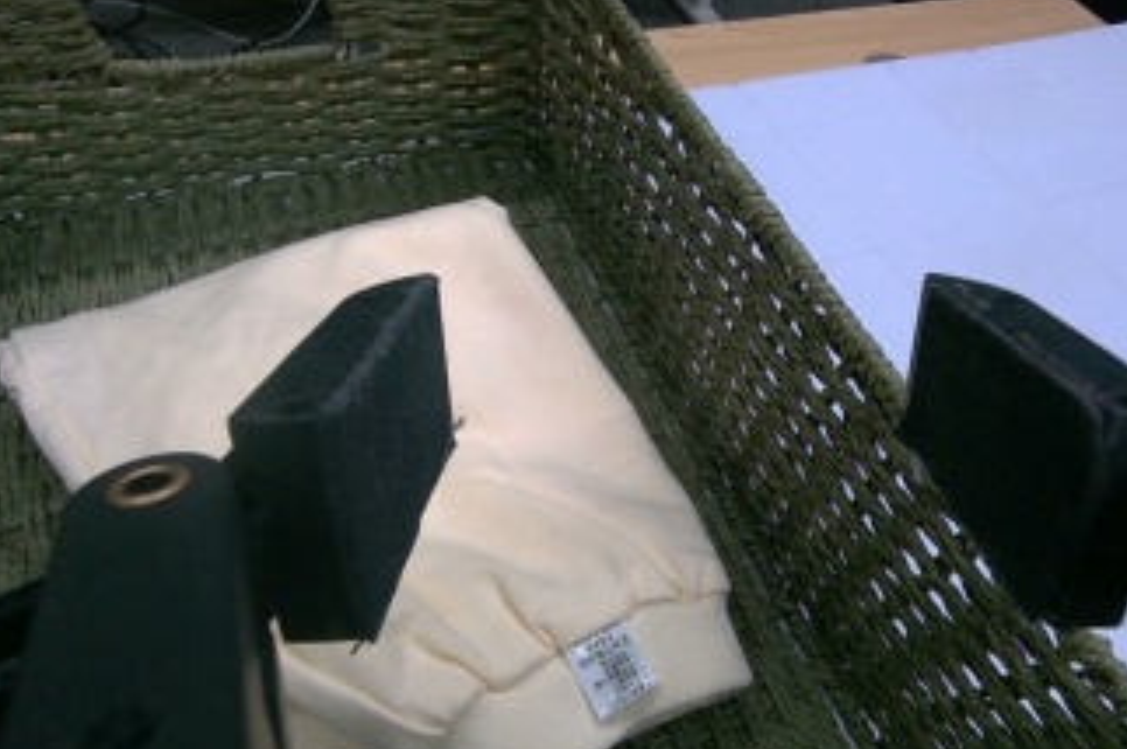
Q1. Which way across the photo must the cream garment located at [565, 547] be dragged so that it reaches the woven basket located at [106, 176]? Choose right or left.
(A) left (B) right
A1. (A)

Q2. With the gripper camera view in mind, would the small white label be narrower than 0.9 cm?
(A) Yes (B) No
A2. (B)

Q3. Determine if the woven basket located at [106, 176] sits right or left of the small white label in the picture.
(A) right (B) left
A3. (B)

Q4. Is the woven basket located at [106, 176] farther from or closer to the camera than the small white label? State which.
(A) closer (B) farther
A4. (B)

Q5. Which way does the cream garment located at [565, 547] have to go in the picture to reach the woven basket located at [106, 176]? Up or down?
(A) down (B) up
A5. (B)

